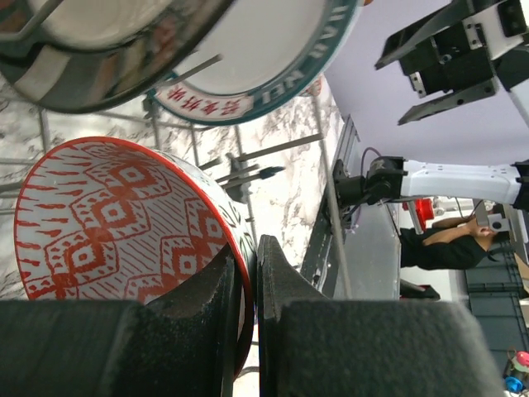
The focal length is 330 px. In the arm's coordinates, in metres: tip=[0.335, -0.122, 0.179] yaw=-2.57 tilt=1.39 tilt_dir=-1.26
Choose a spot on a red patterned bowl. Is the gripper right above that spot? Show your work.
Red patterned bowl: at (118, 219)
Where the gripper would land: (185, 255)
Gap right in the image ≈ -0.026 m
Gap up in the image ≈ 0.017 m
Image right, in the arm's axes = (cos(yaw), sin(yaw)) = (cos(-2.57), sin(-2.57)) = (-0.841, -0.541)
Image up, in the arm's axes = (-sin(yaw), cos(yaw)) = (0.541, -0.841)
Move = gap right · image right + gap up · image up = -0.026 · (-0.841, -0.541) + 0.017 · (0.541, -0.841) = (0.031, 0.000) m
Target = tip + move = (0.335, -0.122) + (0.031, 0.000) = (0.366, -0.122) m
Length of the move = √(0.031² + 0.000²) = 0.031 m
Lined up (within 0.02 m)? 0.031 ≥ 0.02, so no
